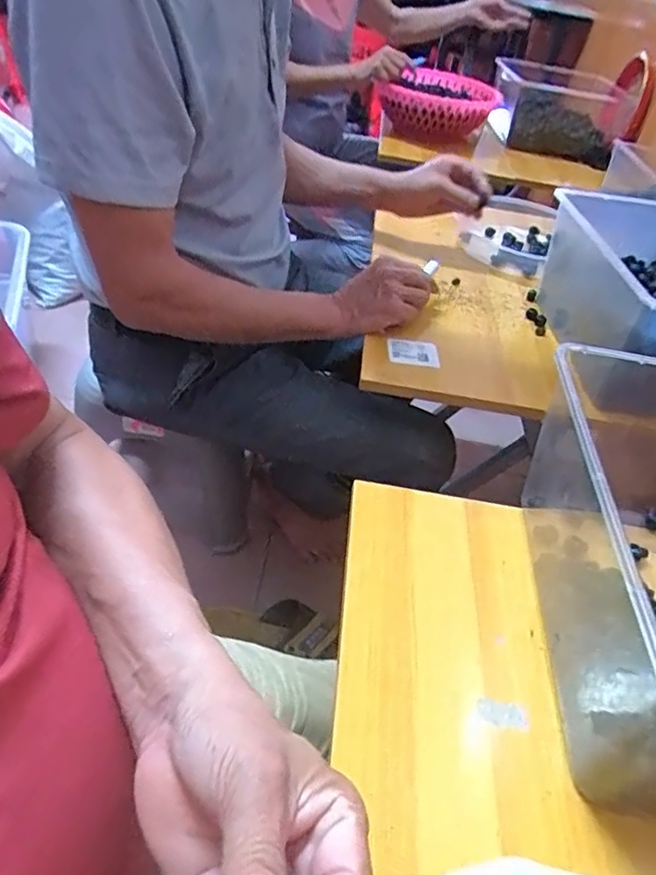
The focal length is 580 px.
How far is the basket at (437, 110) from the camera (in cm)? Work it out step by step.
Endpoints: (380, 83), (493, 110)
Actual size: about 26.2 cm
Size in the image = sqrt((493 - 380)^2 + (110 - 83)^2) = 116 px
Distance = focal length * actual size / size in the image = 580 * 26.2 / 116 = 131.0 cm
